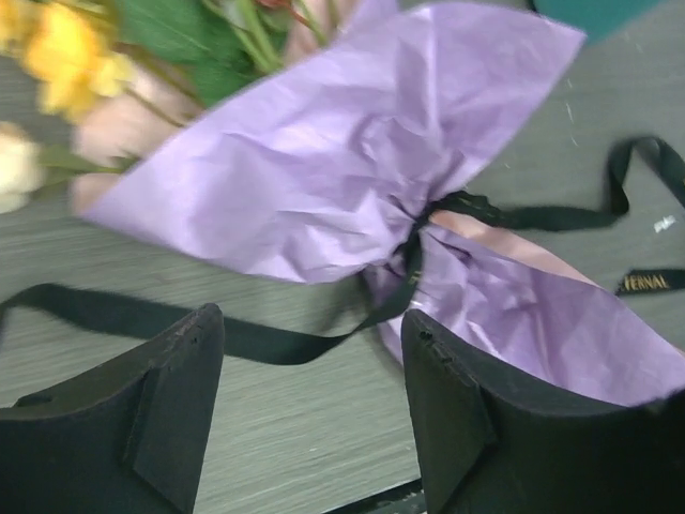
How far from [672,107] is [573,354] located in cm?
31.5

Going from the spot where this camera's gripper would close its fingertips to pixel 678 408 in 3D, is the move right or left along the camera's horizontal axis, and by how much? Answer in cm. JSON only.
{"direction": "right", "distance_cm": 3.9}

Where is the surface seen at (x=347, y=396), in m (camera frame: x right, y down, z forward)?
(0.003, 0.101, 0.335)

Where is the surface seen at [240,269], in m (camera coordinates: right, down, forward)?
(-0.061, 0.007, 0.273)

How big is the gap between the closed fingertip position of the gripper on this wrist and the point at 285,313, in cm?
17.4

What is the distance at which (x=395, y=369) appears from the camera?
13.73 inches

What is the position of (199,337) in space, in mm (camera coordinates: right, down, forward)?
(-36, 20, 115)

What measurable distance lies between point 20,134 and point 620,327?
0.352 metres

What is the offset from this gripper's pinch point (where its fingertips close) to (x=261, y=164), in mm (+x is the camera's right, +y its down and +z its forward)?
(-32, -68, 93)

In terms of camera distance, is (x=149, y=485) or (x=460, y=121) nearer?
(x=149, y=485)

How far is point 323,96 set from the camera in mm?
255

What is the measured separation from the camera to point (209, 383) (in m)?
0.126

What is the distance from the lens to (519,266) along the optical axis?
29.8 centimetres

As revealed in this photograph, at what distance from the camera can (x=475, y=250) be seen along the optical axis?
296 millimetres

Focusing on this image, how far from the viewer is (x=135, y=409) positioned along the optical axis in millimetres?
76

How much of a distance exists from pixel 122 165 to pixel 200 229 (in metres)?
0.074

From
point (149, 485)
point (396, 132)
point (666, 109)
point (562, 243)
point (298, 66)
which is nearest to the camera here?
point (149, 485)

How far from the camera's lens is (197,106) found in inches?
11.01

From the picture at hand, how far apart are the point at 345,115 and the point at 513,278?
0.498ft

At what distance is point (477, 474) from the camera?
7.9 cm

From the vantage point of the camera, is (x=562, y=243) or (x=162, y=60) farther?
(x=562, y=243)

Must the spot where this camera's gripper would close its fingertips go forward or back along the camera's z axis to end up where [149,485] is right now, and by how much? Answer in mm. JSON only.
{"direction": "back", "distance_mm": 68}

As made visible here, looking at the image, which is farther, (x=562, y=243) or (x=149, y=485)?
(x=562, y=243)

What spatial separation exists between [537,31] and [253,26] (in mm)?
168

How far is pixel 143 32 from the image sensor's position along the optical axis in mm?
243

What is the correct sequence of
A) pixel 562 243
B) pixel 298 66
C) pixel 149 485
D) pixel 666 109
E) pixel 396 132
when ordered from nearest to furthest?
pixel 149 485, pixel 298 66, pixel 396 132, pixel 562 243, pixel 666 109

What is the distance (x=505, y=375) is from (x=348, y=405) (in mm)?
261
